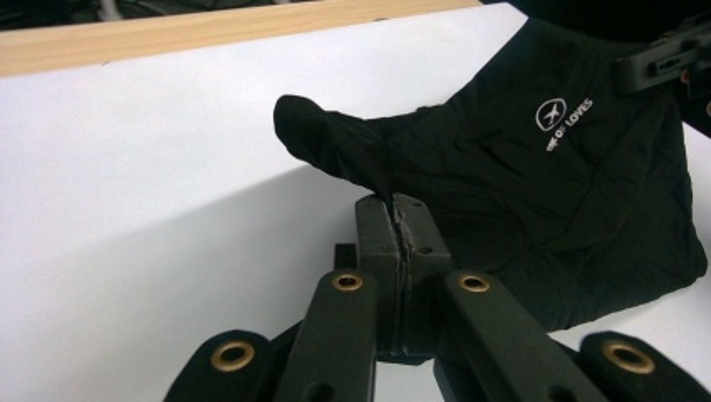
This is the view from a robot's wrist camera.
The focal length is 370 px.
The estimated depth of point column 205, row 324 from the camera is 20.3 cm.
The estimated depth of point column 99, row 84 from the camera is 29.0 cm.
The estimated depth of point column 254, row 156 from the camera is 28.2 cm.
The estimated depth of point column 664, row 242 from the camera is 25.4 cm.
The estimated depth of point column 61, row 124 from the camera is 26.0 cm.
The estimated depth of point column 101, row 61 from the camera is 32.2 cm.
